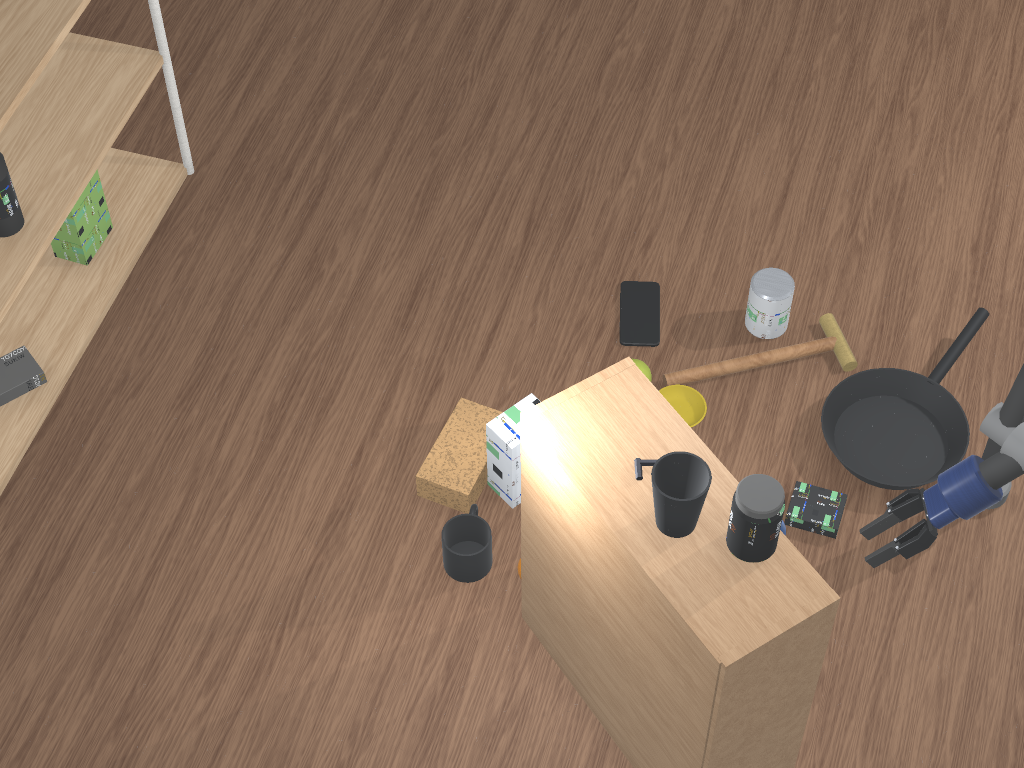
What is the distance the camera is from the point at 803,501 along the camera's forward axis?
2814 millimetres

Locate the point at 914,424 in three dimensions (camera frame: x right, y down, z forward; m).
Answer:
(0.667, 0.067, 2.934)

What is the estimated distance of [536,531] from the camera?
2.469 metres

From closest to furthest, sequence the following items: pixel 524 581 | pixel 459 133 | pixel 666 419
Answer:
pixel 666 419, pixel 524 581, pixel 459 133

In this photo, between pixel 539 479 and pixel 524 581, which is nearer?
pixel 539 479

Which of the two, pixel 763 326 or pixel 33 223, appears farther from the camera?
pixel 763 326

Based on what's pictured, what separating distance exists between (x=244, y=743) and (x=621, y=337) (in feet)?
3.129

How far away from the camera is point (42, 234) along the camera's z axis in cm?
281.6

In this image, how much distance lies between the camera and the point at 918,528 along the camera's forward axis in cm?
249.9

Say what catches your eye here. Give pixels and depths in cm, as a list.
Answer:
- can (769, 303): 297.3 cm
- pan (899, 421): 293.8 cm

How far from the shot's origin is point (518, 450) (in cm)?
272.8

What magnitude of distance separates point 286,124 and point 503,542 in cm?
103.3

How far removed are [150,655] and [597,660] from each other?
0.696 meters

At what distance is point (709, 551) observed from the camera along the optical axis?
218.5 cm

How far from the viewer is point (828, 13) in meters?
3.568

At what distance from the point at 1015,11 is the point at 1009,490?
1.207m

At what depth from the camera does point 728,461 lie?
2.896 m

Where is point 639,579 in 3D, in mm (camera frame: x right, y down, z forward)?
(158, 243, 2198)
